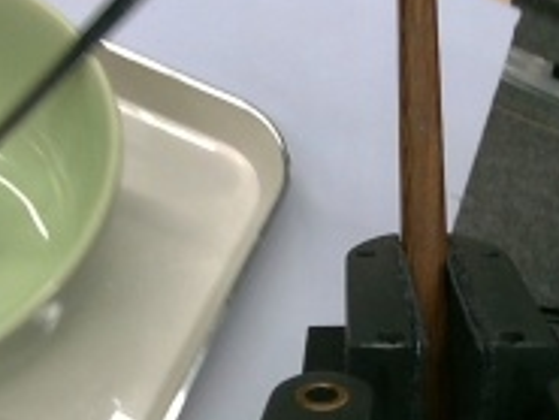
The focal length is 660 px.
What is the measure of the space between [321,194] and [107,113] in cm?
9.6

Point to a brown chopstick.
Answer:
(421, 71)

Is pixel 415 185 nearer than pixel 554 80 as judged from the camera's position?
Yes

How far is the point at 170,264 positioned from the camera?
0.720ft

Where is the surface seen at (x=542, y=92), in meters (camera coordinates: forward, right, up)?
(1.161, 0.481, 0.216)

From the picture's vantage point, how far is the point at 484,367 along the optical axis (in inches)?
2.89

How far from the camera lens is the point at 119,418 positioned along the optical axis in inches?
7.55

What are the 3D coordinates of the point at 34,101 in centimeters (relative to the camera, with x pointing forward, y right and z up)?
(17.7, -6.1, 2.7)

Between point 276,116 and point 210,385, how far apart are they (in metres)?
0.108

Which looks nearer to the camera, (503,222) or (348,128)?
(348,128)

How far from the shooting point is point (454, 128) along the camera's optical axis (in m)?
0.268

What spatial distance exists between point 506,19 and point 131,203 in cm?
19.6

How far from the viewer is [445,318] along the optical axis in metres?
0.093

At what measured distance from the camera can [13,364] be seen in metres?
0.196

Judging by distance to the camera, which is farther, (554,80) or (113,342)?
(554,80)

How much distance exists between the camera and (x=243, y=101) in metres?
0.237

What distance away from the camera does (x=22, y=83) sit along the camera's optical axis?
196 millimetres
